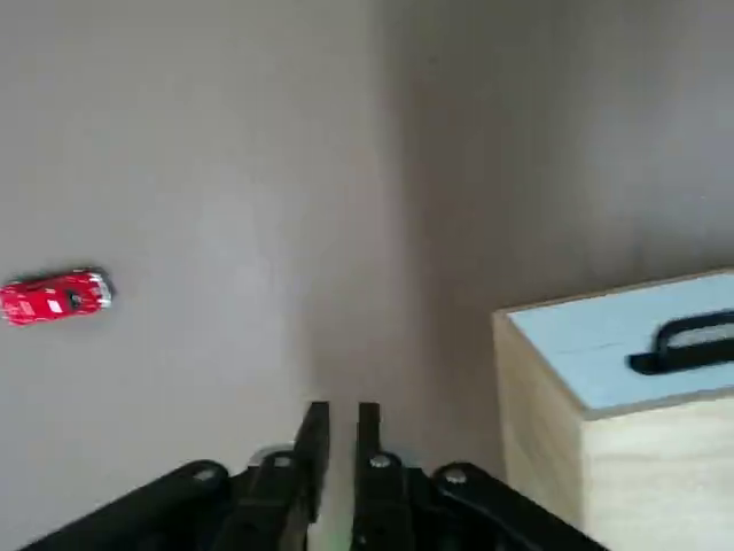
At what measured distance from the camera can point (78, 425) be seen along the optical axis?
1.734 feet

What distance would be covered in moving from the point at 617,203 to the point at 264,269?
38.0 cm

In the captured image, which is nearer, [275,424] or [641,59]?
[641,59]

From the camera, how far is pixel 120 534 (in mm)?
84

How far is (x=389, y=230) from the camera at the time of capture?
0.467 meters

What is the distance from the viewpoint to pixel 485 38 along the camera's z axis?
0.412 meters

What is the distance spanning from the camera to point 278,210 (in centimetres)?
45.6

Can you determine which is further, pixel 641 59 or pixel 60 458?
pixel 60 458

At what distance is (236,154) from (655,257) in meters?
0.459

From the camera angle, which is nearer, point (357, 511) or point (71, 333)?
point (357, 511)

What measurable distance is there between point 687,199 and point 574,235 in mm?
123

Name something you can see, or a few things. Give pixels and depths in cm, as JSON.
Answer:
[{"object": "black handle", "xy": [688, 335], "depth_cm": 34.3}, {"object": "car", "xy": [55, 296], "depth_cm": 45.5}]

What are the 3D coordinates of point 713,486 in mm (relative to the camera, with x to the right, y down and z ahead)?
(252, 149, 323)

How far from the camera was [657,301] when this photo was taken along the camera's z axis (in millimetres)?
435

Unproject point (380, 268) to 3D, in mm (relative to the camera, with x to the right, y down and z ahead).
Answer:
(12, -15, 480)

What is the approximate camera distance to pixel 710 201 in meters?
0.467

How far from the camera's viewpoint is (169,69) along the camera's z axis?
1.346 ft

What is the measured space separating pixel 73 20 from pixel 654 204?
59.0cm
